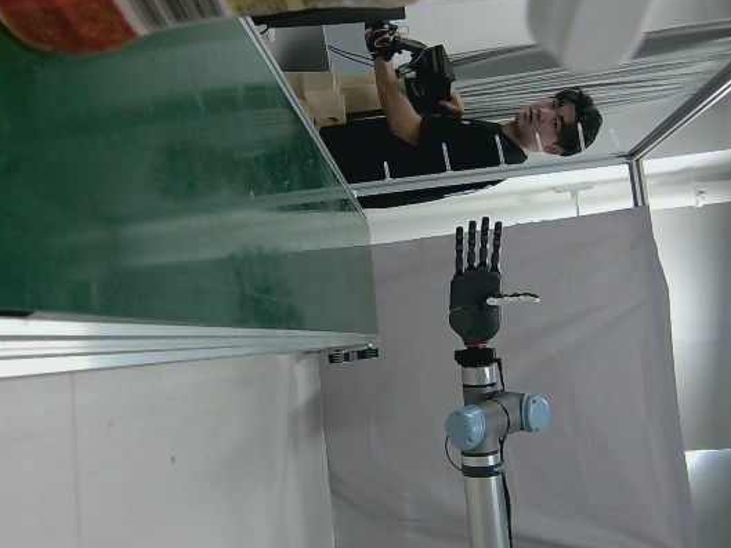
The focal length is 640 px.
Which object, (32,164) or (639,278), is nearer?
(32,164)

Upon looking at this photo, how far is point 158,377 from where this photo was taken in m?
0.775

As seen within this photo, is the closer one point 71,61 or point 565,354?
point 71,61

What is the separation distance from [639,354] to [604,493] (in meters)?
0.376

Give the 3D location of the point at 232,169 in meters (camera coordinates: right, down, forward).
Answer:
(-0.093, -0.074, 0.451)

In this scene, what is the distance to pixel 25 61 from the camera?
0.215 m

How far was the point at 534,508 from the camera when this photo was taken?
1.675 metres

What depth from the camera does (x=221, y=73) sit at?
0.448m

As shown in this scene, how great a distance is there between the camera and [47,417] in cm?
55.7

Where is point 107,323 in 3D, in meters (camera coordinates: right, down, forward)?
(-0.103, 0.020, 0.258)

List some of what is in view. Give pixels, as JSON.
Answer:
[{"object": "person", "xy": [496, 137]}]

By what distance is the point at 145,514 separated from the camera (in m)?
0.710

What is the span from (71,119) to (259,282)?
262 millimetres

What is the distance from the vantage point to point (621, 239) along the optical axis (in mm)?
1710

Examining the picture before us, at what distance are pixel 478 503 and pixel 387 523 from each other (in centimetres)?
59.7

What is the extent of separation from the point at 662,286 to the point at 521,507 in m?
0.699

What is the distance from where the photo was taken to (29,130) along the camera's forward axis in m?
0.215

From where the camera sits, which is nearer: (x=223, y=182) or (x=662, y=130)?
(x=223, y=182)
